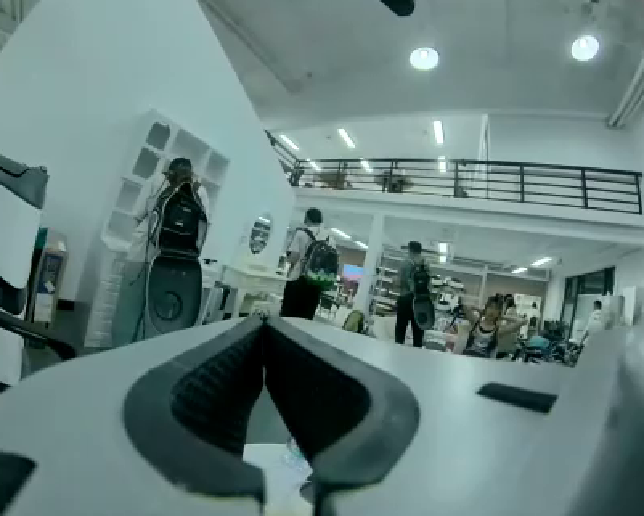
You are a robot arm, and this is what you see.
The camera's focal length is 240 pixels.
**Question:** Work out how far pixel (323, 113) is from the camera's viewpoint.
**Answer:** about 5.759 m

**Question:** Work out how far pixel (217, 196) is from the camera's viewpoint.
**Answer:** about 2.192 m

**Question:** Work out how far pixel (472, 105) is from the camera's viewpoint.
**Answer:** about 4.339 m

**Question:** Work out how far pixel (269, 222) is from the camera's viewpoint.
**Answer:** about 3.250 m

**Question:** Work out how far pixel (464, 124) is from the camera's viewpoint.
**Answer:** about 5.375 m

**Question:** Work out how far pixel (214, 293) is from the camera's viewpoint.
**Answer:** about 2.278 m

